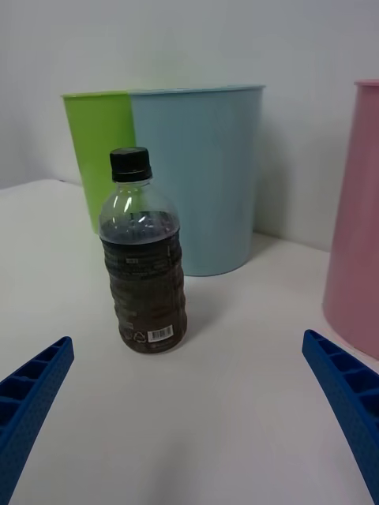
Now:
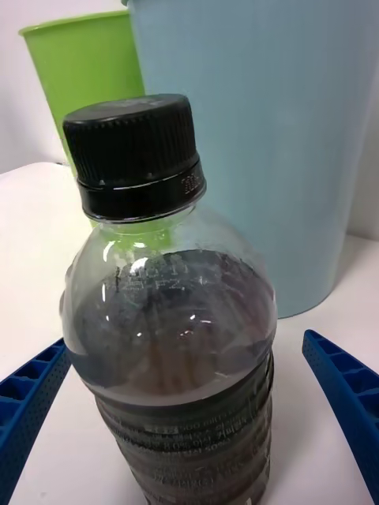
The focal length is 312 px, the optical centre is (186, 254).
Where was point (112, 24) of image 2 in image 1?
[118, 98]
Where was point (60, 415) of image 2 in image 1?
[74, 316]
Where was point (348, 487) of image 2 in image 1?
[226, 337]
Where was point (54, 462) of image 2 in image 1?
[72, 333]
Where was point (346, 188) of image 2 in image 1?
[243, 196]
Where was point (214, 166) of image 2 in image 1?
[169, 179]
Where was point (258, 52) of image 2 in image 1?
[188, 127]
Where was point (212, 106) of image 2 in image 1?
[168, 149]
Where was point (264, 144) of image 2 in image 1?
[194, 168]
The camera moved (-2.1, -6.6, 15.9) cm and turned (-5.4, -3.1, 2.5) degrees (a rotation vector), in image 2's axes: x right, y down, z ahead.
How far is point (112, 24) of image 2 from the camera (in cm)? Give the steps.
Match in image 1: (118, 98)
Lens distortion: too large to triangulate
Depth: about 23.5 cm
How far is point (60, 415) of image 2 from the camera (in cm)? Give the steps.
Match in image 1: (74, 316)
Lens distortion: small
Without the rotation = (74, 316) rotated by (5.4, 3.1, -2.5) degrees = (96, 289)
Disparity in y = 289 - 415 = -126 px
Pixels from centre = 289 - 254 = 35 px
Depth = (focal length * move down - pixels from centre * move ahead) / disparity = (312 * (-6.6) - 35 * 15.9) / (-126) = (-2059.2 - 556.5) / (-126) = -2615.7 / (-126) = 20.8 cm
